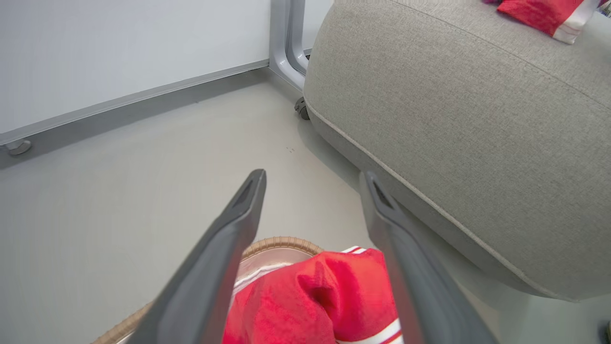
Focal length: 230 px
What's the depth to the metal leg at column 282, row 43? 61.6 centimetres
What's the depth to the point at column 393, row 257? 7.7 centimetres
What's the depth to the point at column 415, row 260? 7.0 centimetres
